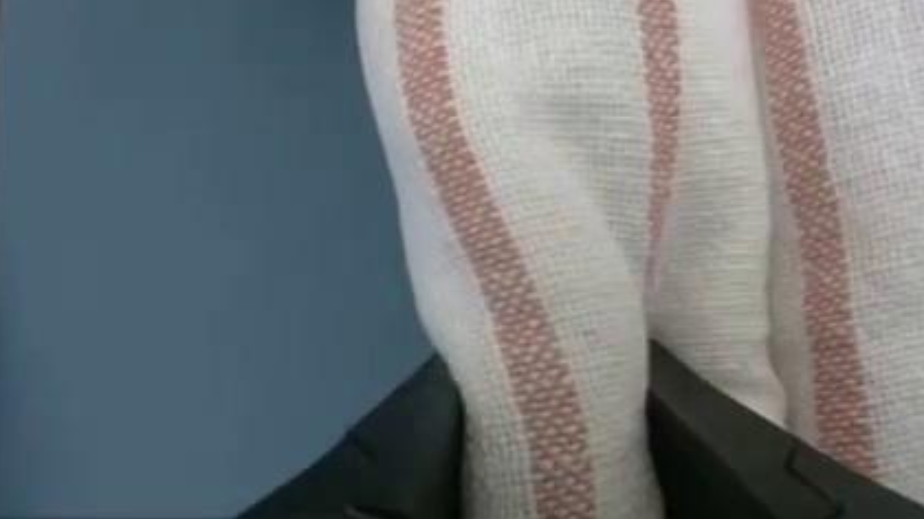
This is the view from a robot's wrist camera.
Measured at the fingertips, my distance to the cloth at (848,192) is 5 cm.
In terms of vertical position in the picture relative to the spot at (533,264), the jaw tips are further down.
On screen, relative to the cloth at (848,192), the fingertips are lower.
